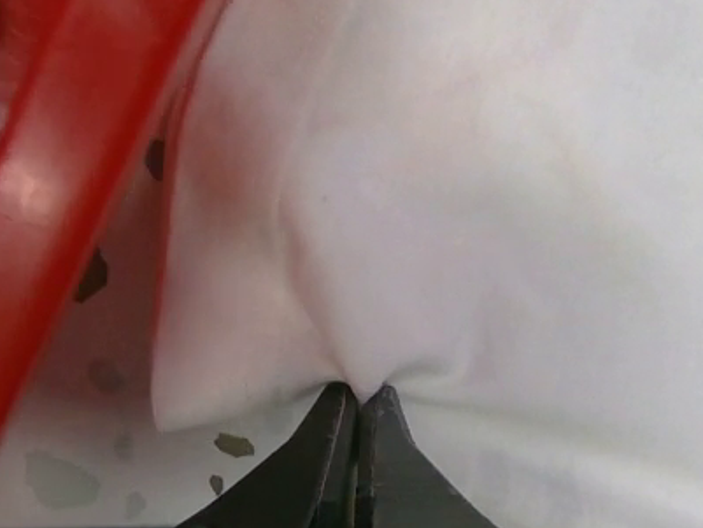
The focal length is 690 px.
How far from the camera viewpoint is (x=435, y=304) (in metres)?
0.164

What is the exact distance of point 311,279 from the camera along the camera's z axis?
0.516 feet

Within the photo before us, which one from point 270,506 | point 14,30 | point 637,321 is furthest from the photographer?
point 637,321

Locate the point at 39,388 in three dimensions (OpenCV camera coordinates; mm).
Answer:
(-76, 30, 170)

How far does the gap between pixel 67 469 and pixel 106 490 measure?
1.1 cm

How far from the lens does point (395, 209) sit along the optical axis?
160mm

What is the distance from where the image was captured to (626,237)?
0.165m

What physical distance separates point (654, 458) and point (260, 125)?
0.445 ft

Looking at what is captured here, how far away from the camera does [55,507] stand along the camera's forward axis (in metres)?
0.177

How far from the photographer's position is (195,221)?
0.156 m

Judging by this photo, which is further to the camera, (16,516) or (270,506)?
(16,516)

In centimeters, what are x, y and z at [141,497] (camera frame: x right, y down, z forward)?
(-5.4, 6.1, 17.8)

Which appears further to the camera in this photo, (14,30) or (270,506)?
(14,30)

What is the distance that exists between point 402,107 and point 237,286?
55 millimetres

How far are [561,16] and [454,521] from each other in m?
0.122

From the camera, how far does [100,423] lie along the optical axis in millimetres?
173

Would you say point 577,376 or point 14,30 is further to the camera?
point 577,376

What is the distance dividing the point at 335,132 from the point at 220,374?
6.1 cm

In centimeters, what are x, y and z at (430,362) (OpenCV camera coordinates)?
(1.9, 2.4, 16.4)

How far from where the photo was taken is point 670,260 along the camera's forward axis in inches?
6.59

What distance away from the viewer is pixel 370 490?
0.089 m

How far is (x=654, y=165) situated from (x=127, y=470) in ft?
0.500

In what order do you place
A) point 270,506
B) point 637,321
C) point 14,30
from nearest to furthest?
point 270,506 < point 14,30 < point 637,321
